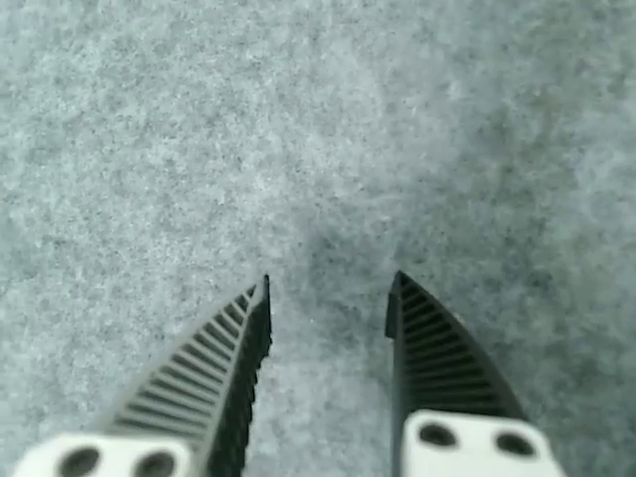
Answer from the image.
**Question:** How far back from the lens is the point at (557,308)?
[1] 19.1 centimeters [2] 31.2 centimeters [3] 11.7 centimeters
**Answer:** 3

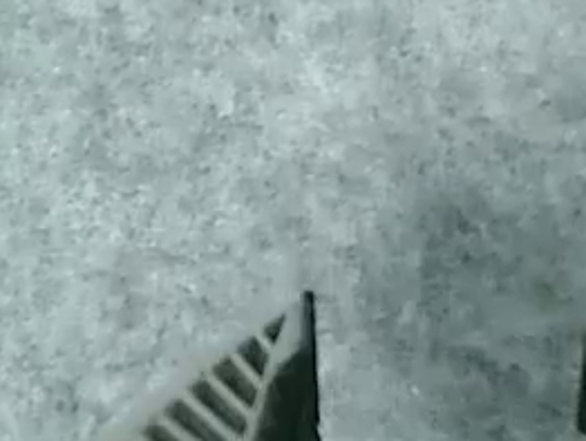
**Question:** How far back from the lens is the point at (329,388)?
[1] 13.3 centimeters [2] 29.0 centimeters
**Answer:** 1

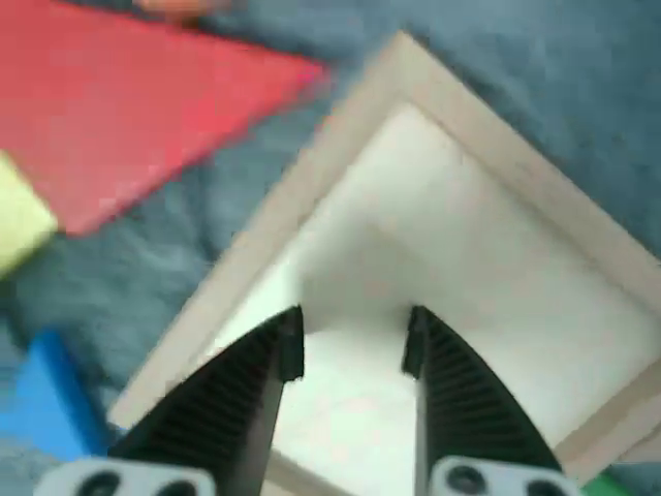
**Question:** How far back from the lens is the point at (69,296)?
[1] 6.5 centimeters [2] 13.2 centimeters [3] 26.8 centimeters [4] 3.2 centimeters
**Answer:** 2

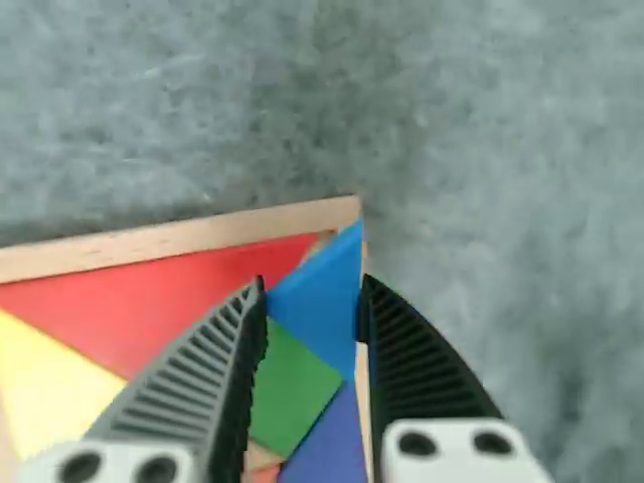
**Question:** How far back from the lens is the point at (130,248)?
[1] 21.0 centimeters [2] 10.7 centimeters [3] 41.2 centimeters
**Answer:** 2

